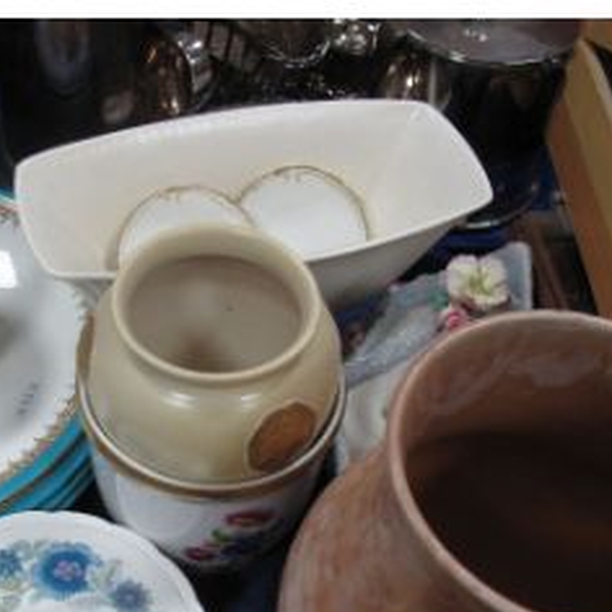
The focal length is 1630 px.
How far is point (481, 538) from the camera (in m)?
0.76
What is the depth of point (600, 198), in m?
0.89
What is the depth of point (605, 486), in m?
0.72
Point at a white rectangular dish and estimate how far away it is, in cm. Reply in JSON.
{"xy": [234, 156], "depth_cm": 88.8}
